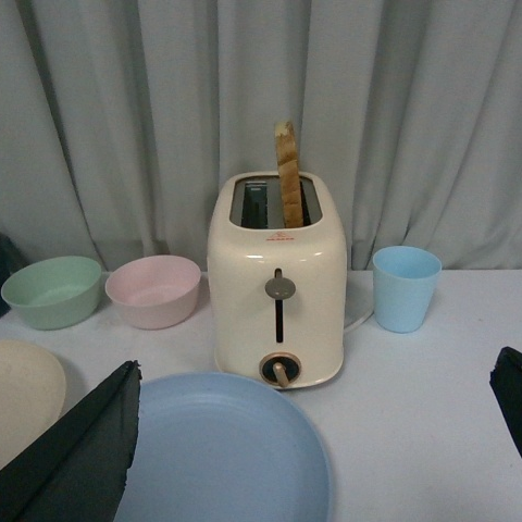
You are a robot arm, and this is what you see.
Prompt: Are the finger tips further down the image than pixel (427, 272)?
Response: Yes

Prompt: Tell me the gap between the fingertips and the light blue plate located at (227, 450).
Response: 31.1 centimetres

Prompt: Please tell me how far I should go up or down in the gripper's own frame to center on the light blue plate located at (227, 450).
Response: 25.8 centimetres down

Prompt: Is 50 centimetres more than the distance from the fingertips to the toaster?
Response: Yes

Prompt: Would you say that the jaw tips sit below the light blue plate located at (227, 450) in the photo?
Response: No

